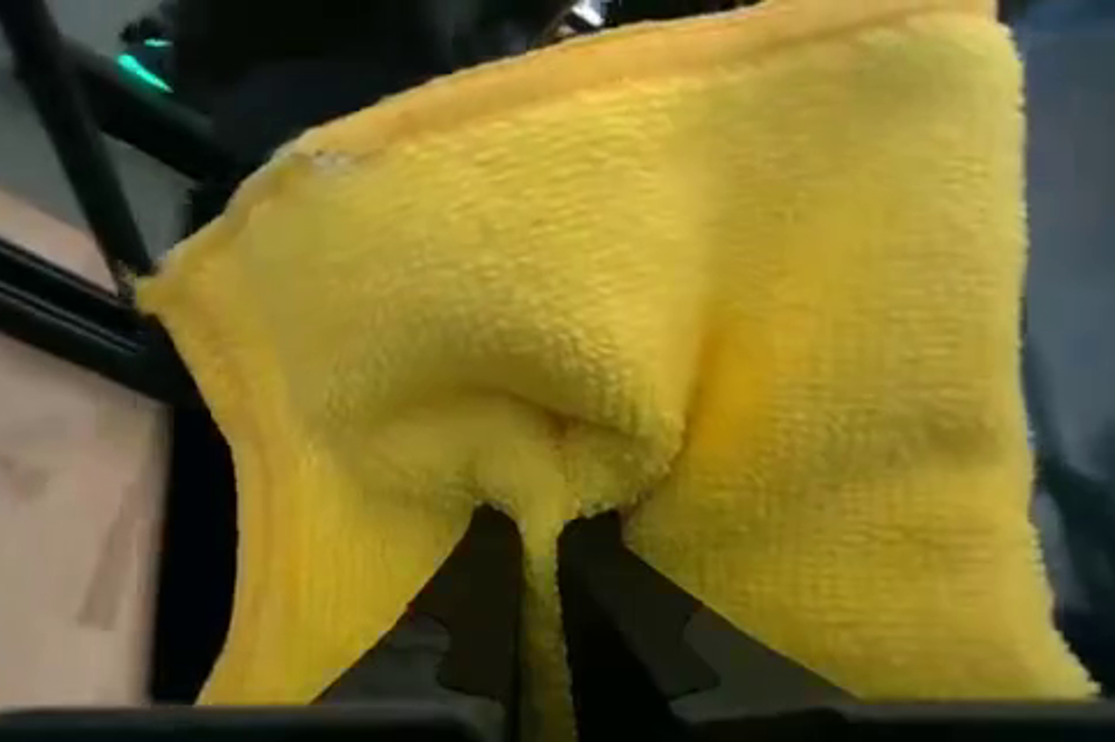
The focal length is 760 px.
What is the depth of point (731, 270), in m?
0.101
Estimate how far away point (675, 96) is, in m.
0.095
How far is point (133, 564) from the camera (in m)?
0.348
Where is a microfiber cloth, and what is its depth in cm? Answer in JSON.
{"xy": [659, 369], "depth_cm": 9.6}
